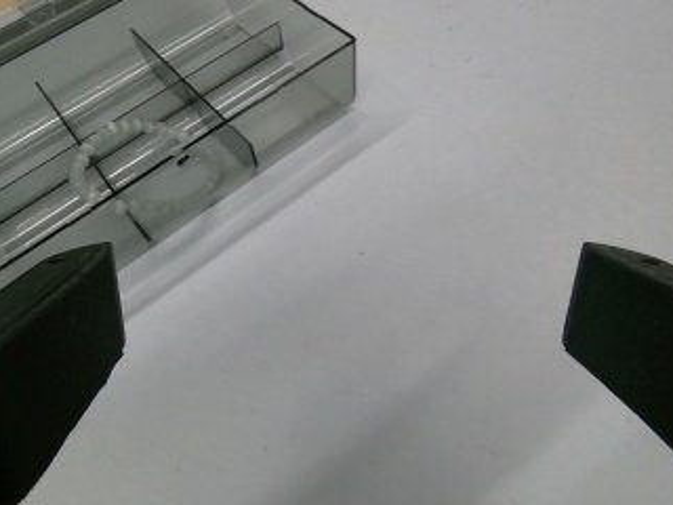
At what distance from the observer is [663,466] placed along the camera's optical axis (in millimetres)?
151

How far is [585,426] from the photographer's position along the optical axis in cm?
15.8

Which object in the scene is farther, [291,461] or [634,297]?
[291,461]

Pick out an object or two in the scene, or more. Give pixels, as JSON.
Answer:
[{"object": "bead bracelet", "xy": [144, 165]}]

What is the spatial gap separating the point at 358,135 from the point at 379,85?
0.04 meters

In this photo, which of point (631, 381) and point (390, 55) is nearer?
point (631, 381)

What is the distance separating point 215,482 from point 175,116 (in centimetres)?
17.4

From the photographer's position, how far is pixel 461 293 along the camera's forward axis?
0.18 m

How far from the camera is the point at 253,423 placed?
0.16 m

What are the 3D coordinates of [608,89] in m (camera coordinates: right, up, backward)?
(0.133, 0.080, -0.230)

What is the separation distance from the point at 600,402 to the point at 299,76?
165 mm

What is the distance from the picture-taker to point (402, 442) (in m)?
0.16

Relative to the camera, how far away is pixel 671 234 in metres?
0.19

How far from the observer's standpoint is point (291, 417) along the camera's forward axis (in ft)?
0.54

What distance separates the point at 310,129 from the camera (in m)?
0.23

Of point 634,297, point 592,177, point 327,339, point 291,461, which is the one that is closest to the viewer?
point 634,297

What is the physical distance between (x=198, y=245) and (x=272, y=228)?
1.34 inches

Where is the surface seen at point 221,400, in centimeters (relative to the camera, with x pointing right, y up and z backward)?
(-4.3, -5.6, -16.9)
